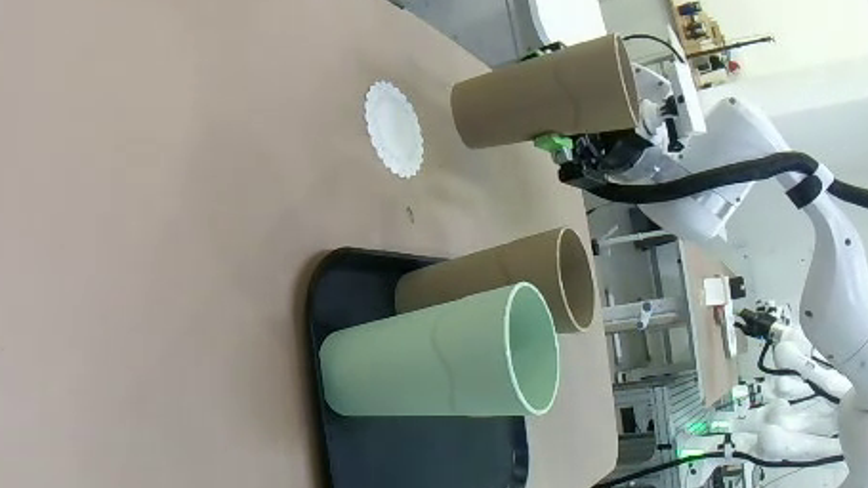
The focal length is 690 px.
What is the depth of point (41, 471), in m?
0.306
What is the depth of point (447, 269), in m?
0.571
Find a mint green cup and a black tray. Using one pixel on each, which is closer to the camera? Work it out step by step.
Mint green cup: pixel (475, 355), depth ≈ 42.0 cm
Black tray: pixel (413, 483), depth ≈ 58.4 cm
Depths: 42.0 < 58.4
Closer to the camera: mint green cup
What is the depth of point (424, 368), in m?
0.444
